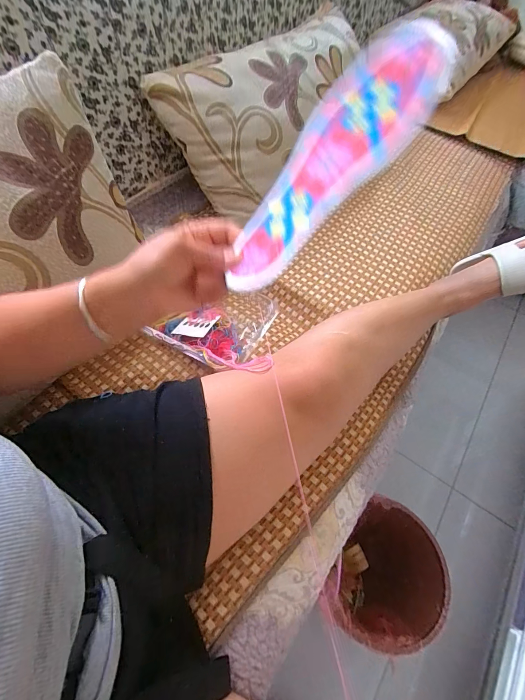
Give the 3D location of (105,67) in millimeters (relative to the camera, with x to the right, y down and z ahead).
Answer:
(-263, -470, 556)

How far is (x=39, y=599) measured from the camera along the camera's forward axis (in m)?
0.202

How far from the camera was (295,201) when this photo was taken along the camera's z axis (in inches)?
11.66

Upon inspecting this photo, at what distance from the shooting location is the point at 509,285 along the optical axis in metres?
0.603

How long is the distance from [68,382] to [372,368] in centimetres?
47.6

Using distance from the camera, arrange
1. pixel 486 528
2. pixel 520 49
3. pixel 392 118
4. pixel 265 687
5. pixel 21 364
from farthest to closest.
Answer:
pixel 520 49
pixel 486 528
pixel 265 687
pixel 21 364
pixel 392 118

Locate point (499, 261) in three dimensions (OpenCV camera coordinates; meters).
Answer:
(0.433, -0.160, 0.626)

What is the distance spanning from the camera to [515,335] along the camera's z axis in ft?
4.615

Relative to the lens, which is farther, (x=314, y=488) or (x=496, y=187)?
(x=496, y=187)

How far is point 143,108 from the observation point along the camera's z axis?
0.637 m

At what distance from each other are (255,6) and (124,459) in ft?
3.310

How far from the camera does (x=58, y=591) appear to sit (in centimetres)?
24.1

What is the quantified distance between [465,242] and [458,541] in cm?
79.3

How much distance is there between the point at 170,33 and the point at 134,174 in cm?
25.7

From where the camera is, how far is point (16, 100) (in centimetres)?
40.4

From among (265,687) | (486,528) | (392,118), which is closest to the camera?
(392,118)

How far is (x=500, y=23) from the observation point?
4.397 ft

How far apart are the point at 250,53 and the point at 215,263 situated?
2.209 ft

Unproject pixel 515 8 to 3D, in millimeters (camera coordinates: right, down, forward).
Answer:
(1021, -1376, 1406)

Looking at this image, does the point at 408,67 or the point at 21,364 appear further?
the point at 21,364

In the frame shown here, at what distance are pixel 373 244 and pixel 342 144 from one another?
508mm

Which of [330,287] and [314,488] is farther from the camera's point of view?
[330,287]

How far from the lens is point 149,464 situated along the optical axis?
365 millimetres
